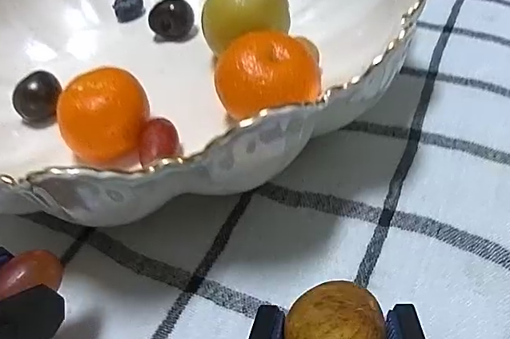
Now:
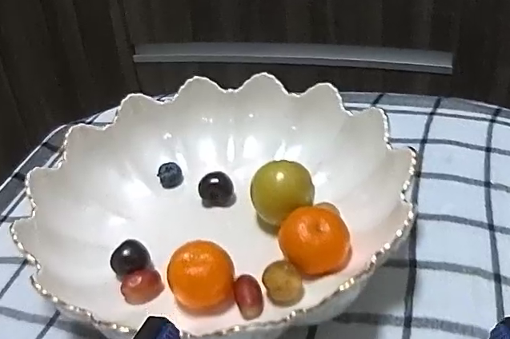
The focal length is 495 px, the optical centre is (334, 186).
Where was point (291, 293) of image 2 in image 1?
hidden
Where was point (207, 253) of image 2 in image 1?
[108, 82]
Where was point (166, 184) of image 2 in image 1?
[121, 16]
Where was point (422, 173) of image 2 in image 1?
[454, 28]
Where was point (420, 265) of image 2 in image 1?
[426, 139]
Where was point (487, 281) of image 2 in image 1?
out of view
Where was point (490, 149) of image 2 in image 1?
out of view
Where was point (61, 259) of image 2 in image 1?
out of view
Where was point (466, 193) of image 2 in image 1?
out of view
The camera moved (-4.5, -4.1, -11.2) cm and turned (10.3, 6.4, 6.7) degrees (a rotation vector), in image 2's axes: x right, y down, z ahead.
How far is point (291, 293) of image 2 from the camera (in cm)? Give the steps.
Same point in image 1: hidden, so can't triangulate
Depth by eye ≈ 30.5 cm
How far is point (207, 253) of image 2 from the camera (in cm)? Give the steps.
Same point in image 1: (108, 82)
Lens distortion: too large to triangulate
Depth by eye ≈ 30.3 cm
